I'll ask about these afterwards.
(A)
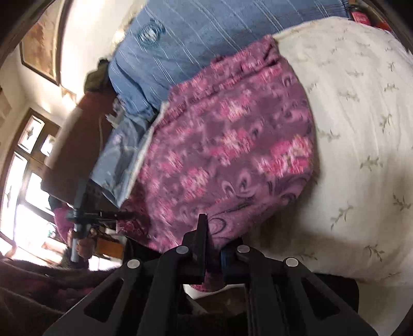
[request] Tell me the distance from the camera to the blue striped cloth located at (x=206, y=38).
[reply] 37.0 cm, roughly.
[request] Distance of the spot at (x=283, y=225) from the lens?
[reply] About 13.6 cm from the camera.
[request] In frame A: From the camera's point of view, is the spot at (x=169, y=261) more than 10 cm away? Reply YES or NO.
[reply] NO.
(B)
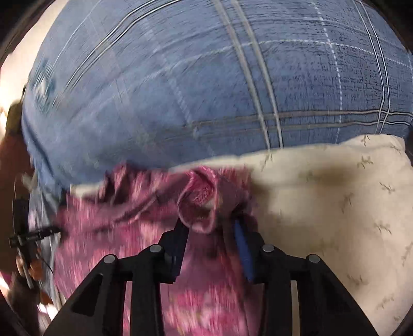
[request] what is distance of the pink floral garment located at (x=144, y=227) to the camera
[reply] About 17.8 cm.
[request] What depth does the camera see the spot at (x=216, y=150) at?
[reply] The camera is 18.5 cm from the spot at (x=216, y=150).
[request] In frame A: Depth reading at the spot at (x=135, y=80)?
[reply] Roughly 62.4 cm.
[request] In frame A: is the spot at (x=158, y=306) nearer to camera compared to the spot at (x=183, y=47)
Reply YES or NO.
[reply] YES.
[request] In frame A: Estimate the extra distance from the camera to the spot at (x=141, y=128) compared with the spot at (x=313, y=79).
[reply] By about 58.6 cm.
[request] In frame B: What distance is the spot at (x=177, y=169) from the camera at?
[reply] The camera is 21.8 cm from the spot at (x=177, y=169).
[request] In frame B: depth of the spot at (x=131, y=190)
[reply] About 23.2 cm from the camera.
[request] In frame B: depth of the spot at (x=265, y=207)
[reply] Roughly 14.0 cm.
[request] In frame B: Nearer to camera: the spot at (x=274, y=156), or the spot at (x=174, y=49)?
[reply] Going with the spot at (x=174, y=49).
